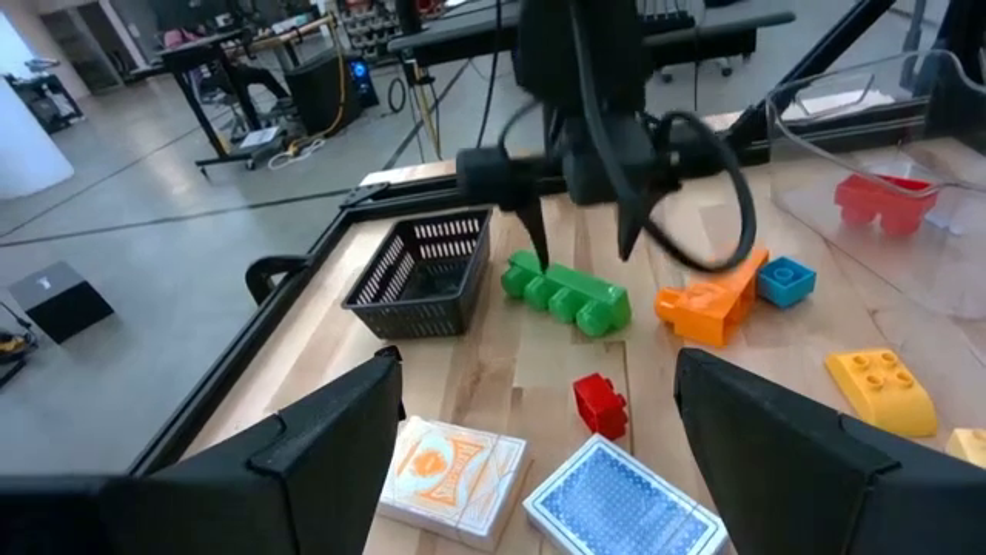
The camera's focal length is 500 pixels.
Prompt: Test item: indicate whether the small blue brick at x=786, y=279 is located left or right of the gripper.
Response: right

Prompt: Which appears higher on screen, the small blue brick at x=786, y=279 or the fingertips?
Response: the small blue brick at x=786, y=279

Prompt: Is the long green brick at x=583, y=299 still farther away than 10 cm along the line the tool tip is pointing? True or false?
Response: true

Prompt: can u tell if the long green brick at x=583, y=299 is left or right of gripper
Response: right

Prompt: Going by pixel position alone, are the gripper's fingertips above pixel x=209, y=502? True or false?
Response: true

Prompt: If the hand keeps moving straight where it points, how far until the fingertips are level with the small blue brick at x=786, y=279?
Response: 261 mm

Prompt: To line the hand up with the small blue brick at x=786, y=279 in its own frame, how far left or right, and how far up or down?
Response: right: 209 mm and down: 72 mm

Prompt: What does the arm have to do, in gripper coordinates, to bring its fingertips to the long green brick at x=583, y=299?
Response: right: 59 mm, down: 99 mm and forward: 287 mm

